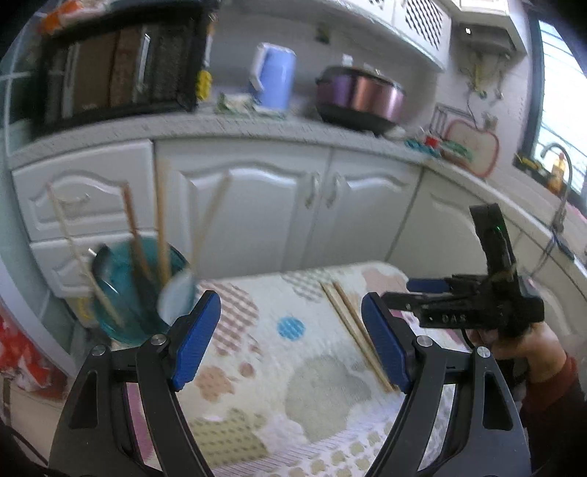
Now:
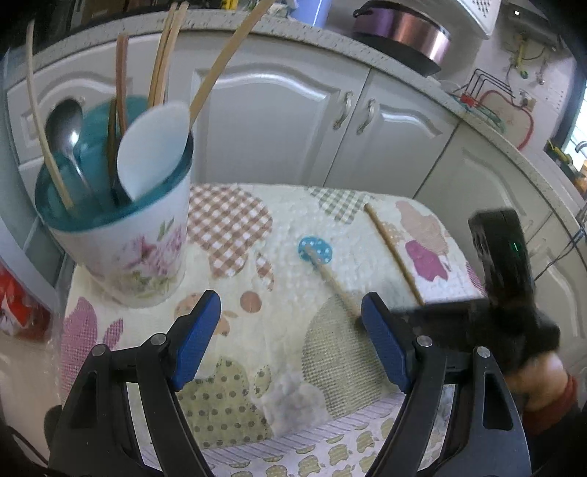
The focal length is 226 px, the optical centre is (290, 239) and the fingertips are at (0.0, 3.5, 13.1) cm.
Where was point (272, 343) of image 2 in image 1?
[264, 396]
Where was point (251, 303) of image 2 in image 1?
[247, 371]
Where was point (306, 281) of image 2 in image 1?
[285, 352]
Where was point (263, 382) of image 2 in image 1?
[260, 421]
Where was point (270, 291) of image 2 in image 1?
[260, 361]
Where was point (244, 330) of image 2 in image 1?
[244, 389]
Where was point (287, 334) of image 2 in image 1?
[274, 389]
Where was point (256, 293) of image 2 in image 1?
[250, 364]
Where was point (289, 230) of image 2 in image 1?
[270, 315]
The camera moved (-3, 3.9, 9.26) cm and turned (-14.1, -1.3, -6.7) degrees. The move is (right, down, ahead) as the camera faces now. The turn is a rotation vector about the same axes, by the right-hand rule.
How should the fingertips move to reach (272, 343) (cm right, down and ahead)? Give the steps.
Match in image 1: (264, 396)
Lens distortion: too large to triangulate
Estimated depth ≈ 17.5 cm
Right of the camera ≈ -1.5 cm
Down from the camera ≈ 8.7 cm
Offset = (right, down, depth) - fingertips = (-1.5, 8.7, 17.5) - (0.0, 3.5, 13.1) = (-1.5, 5.2, 4.4) cm
Between the fingers? no
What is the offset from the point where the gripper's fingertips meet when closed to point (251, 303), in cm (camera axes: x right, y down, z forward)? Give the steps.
Match in image 1: (247, 371)
Lens distortion: too large to triangulate
Estimated depth ≈ 19.5 cm
Right of the camera ≈ -3.5 cm
Down from the camera ≈ 5.8 cm
Offset = (right, down, depth) - fingertips = (-3.5, 5.8, 19.5) - (0.0, 3.5, 13.1) = (-3.5, 2.3, 6.4) cm
Between the fingers? no
